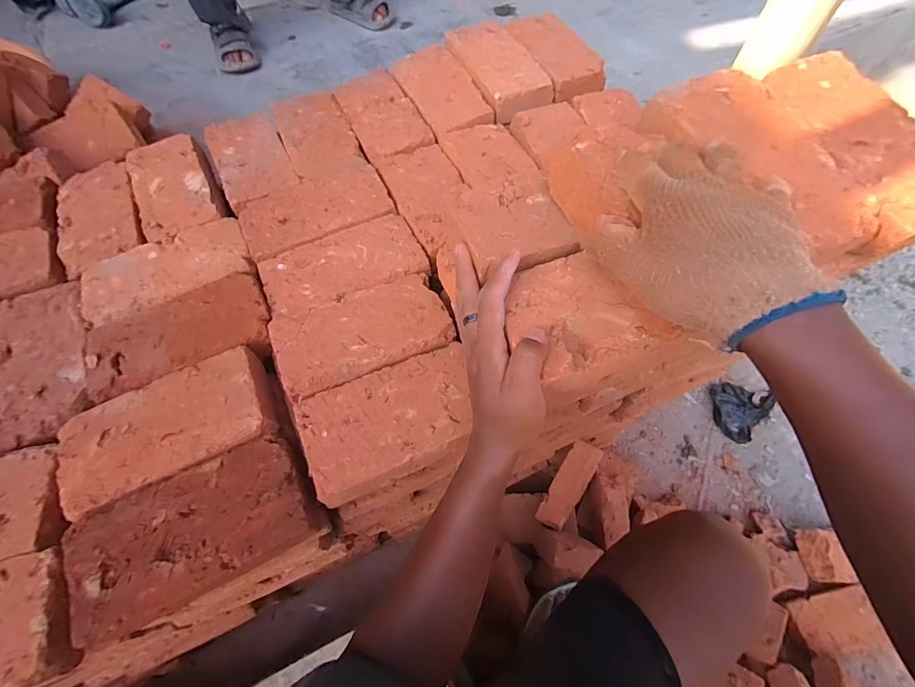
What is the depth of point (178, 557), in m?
0.354
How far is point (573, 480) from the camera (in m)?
0.879
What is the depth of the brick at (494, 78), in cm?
66.7
